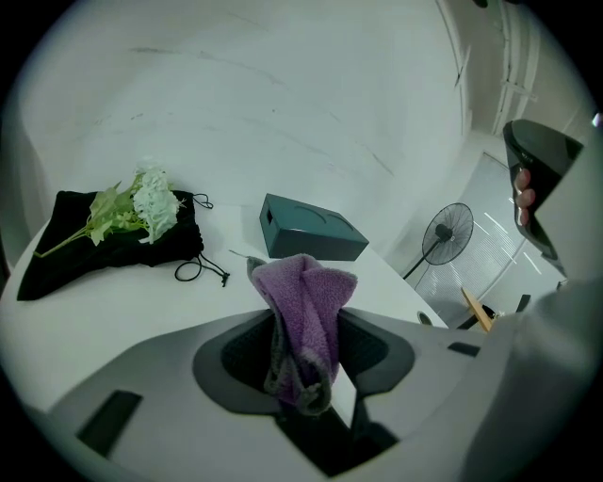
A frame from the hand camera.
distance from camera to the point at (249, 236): 0.278 m.
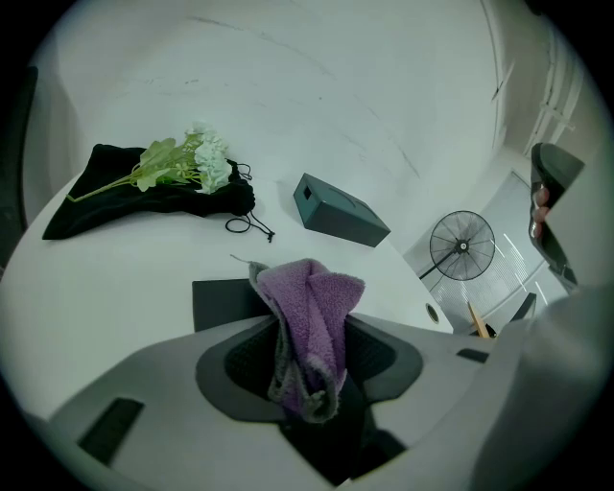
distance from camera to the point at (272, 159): 0.337 m.
